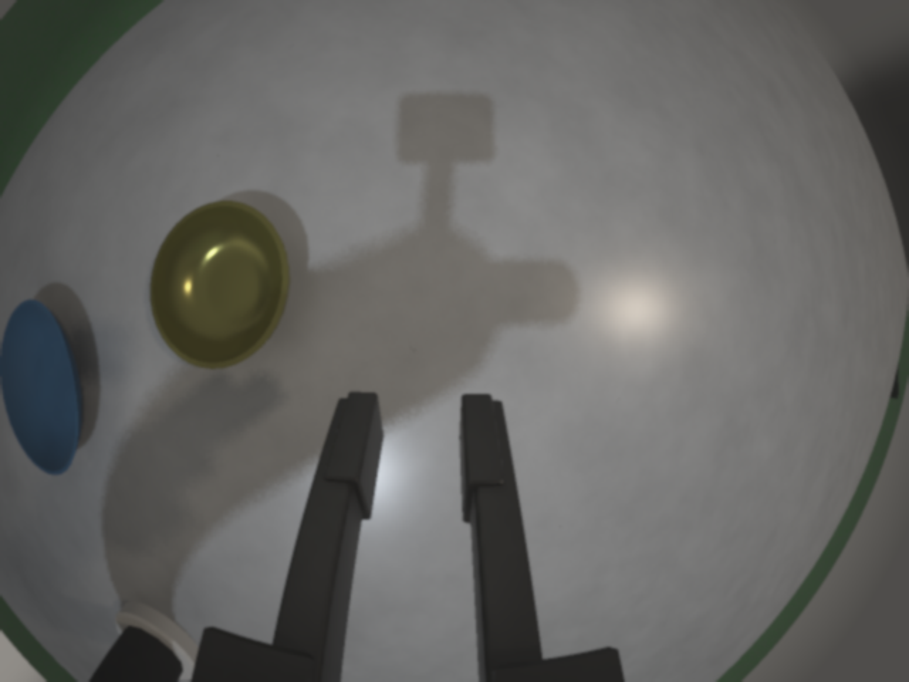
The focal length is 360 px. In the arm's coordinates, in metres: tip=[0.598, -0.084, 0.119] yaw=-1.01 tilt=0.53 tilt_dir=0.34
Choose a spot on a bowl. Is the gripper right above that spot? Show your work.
Bowl: at (219, 284)
Going straight down, the gripper lands at: (409, 370)
Error right in the image: about -0.108 m
Error up in the image: about 0.046 m
Image right, in the arm's axes = (cos(yaw), sin(yaw)) = (cos(-1.01), sin(-1.01)) = (0.532, -0.847)
Image up, in the arm's axes = (-sin(yaw), cos(yaw)) = (0.847, 0.532)
Move = error right * image right + error up * image up = -0.108 * (0.532, -0.847) + 0.046 * (0.847, 0.532) = (-0.018, 0.116) m
Target = tip + move = (0.598, -0.084) + (-0.018, 0.116) = (0.580, 0.032) m
Length of the move = sqrt((-0.018)^2 + 0.116^2) = 0.117 m
Lined up (within 0.02 m)? 0.117 >= 0.02, so no
